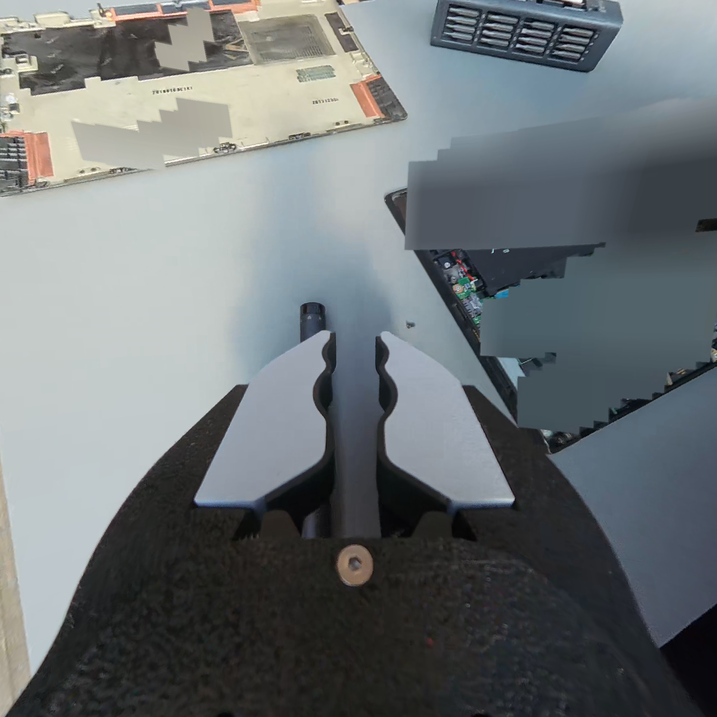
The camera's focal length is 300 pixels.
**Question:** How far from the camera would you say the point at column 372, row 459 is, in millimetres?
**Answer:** Around 180 millimetres.

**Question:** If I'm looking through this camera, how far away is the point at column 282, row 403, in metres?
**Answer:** I'd say 0.087 metres.

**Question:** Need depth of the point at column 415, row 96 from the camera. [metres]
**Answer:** About 0.284 metres.

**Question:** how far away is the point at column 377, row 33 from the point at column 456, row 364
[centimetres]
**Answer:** I get 35.9 centimetres.

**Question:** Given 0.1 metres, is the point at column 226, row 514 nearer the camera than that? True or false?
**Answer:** true

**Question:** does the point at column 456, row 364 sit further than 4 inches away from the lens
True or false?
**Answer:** true

